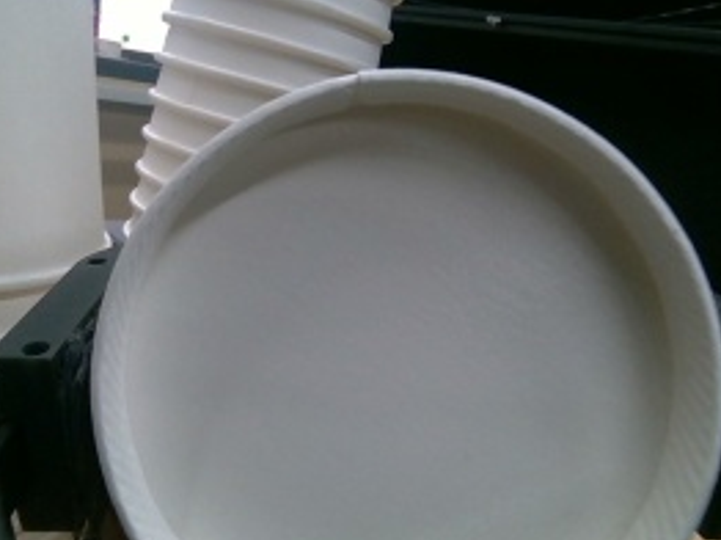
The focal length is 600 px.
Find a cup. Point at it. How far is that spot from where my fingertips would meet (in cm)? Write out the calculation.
Where the fingertips would meet: pixel (353, 312), depth ~ 11.4 cm
Cup: pixel (408, 356), depth ~ 7.7 cm
Forward = object depth - fingertip depth = 7.7 - 11.4 = -3.7 cm
Right of the fingertips ~ 0.4 cm
Down from the fingertips ~ 0.3 cm
Distance = sqrt(forward**2 + right**2 + down**2) = sqrt((-3.7)**2 + 0.4**2 + 0.3**2) = 3.7 cm
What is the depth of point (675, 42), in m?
0.921
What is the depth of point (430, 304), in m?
0.077
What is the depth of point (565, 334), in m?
0.077
